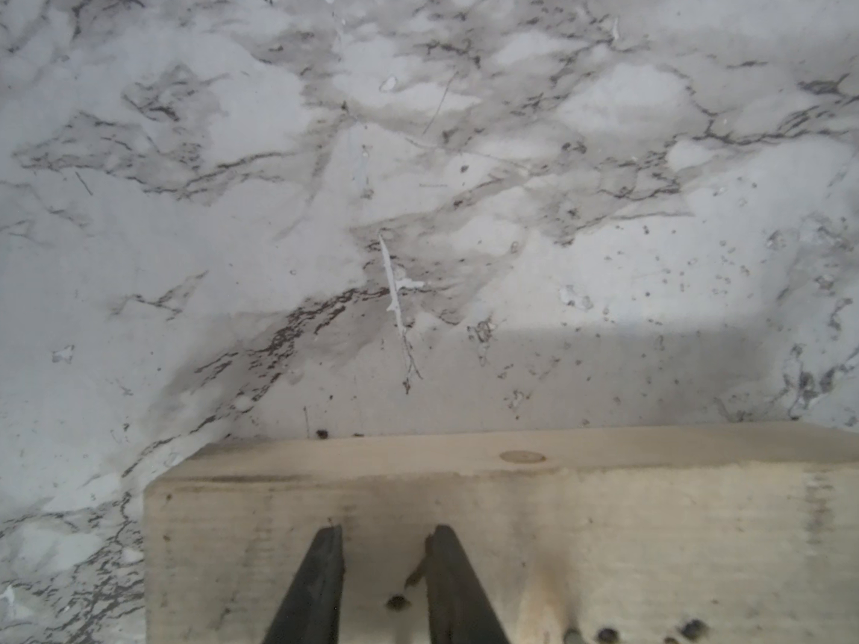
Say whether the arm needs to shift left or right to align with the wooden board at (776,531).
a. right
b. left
a
